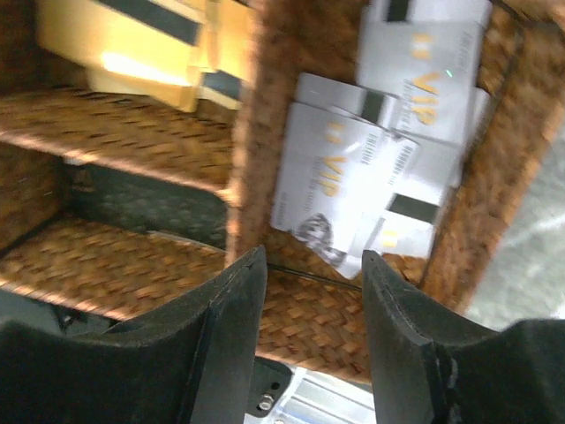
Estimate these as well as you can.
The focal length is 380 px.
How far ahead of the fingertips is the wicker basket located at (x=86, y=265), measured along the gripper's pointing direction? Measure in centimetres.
The wicker basket located at (x=86, y=265): 4.4 cm.

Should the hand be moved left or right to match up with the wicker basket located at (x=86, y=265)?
For the wicker basket located at (x=86, y=265), it's left.

